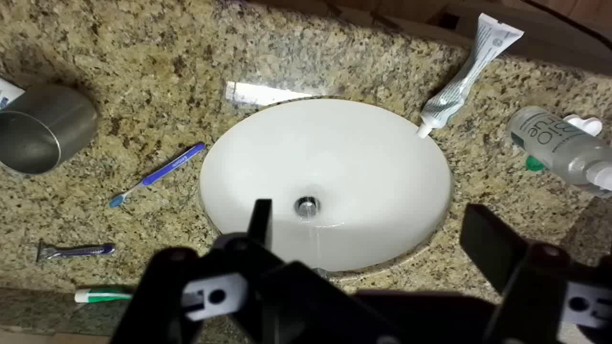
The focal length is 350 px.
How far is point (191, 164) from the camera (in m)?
0.523
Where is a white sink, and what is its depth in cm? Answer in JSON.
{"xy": [325, 144], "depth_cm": 52.0}
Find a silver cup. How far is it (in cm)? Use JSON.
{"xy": [77, 117], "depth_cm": 42.6}
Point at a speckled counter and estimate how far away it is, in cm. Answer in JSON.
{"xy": [158, 58], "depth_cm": 44.6}
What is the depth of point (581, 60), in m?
0.524
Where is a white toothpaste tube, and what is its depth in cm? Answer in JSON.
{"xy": [465, 79], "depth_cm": 44.8}
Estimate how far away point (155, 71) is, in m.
0.455
